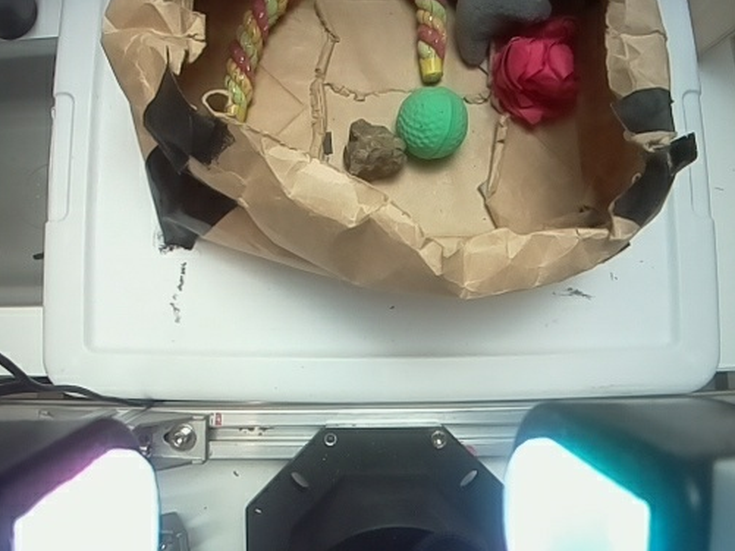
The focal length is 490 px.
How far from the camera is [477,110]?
1.006 feet

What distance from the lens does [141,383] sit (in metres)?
0.271

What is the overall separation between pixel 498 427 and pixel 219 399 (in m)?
0.164

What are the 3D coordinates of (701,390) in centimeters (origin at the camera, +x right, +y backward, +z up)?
(20.7, -30.3, -7.1)

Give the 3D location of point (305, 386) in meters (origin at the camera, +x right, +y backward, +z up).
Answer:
(-0.035, -0.280, -0.065)

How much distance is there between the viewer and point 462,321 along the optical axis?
29.2cm

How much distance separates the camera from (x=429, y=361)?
288mm

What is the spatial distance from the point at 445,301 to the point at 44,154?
0.266 meters

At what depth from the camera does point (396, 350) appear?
28.7 cm

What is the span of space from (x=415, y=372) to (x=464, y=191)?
0.371 ft

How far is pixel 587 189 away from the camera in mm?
301

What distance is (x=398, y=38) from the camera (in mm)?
306

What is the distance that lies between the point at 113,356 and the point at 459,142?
0.240 meters

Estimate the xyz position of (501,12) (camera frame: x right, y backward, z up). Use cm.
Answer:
(7.4, -26.8, 14.5)

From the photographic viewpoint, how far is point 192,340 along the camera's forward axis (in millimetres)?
277

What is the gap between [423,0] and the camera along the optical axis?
0.961ft

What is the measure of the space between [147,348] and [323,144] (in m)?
0.162

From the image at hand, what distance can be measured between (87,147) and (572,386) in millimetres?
329
